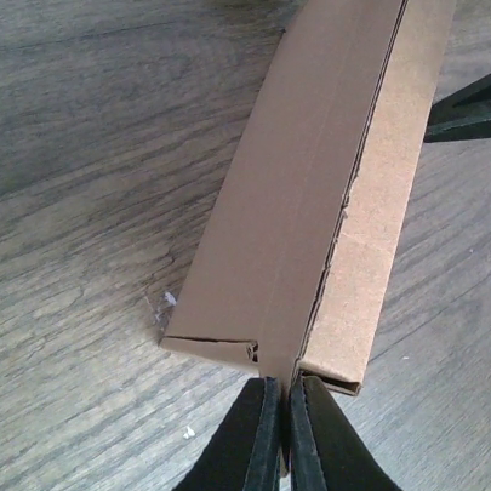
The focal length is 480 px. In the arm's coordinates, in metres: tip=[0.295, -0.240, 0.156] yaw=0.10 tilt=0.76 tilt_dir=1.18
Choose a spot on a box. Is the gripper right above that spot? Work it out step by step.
Box: at (283, 293)
Spot straight below the gripper: (159, 367)
Error right in the image ≈ 0.009 m
Error up in the image ≈ 0.024 m
Image right, in the arm's axes = (cos(yaw), sin(yaw)) = (cos(0.10), sin(0.10)) = (0.995, 0.100)
Image up, in the arm's axes = (-sin(yaw), cos(yaw)) = (-0.100, 0.995)
Move = error right · image right + error up · image up = 0.009 · (0.995, 0.100) + 0.024 · (-0.100, 0.995) = (0.007, 0.025) m
Goal = tip + move = (0.295, -0.240) + (0.007, 0.025) = (0.302, -0.215) m
Length of the move = √(0.007² + 0.025²) = 0.026 m
Lined up (within 0.02 m)? 0.026 ≥ 0.02, so no
